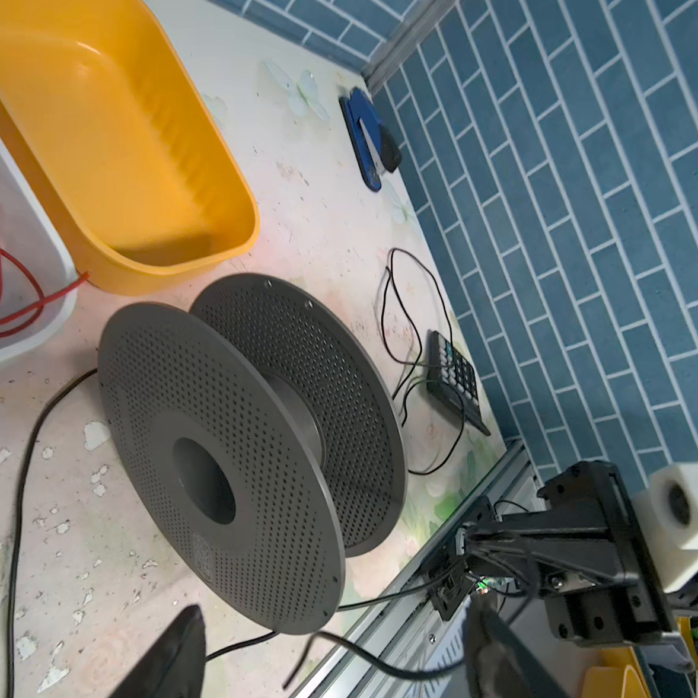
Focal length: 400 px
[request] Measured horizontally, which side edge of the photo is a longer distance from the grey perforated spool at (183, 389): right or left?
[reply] right
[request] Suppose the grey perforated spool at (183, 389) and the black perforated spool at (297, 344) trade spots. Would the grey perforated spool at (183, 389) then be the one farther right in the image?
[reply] yes
